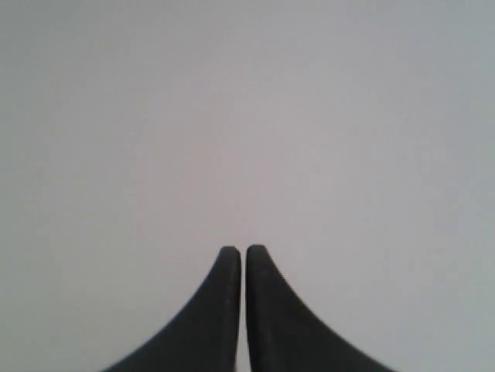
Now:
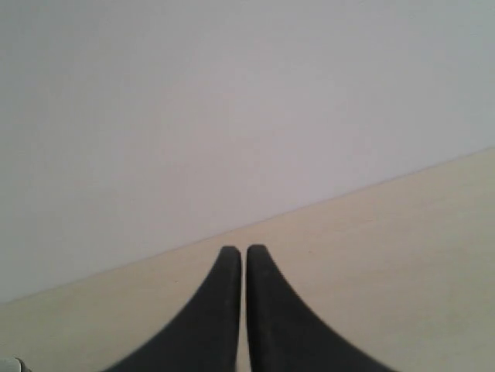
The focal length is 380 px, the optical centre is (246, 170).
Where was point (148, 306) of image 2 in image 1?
out of view
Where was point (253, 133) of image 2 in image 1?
hidden
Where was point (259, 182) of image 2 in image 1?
hidden
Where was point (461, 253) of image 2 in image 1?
out of view
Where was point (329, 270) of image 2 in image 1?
out of view
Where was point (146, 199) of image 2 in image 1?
hidden
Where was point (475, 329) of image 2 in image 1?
out of view
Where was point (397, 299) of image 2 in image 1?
out of view
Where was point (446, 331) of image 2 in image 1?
out of view
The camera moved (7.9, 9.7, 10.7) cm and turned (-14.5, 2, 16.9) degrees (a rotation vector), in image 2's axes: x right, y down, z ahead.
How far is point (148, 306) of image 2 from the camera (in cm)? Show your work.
Same point in image 1: out of view, so can't triangulate
Depth ≈ 59.4 cm
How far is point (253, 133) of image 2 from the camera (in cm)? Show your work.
Same point in image 1: hidden, so can't triangulate
Depth ≈ 66.1 cm
